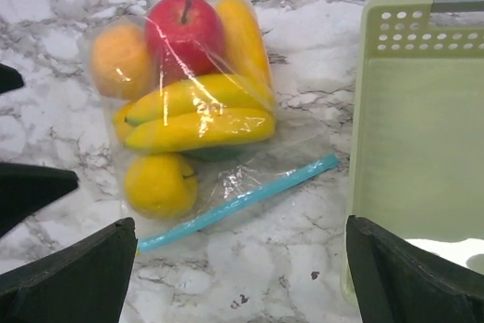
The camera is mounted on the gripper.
Input: Turning the camera which way, right or left, would succeed in moving the large yellow round fruit at (159, 182) toward the centre of the frame?
a) right
b) left
Output: b) left
Input: Does nudging the banana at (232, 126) on its left side, as the camera sees it, move it farther or closer, relative to the large yellow round fruit at (159, 182)?
a) closer
b) farther
Output: b) farther
Input: Suppose I mirror this picture across its vertical axis. Would the pale green slotted plastic basket at (451, 166) then appear on the right or left?
a) right
b) left
Output: b) left
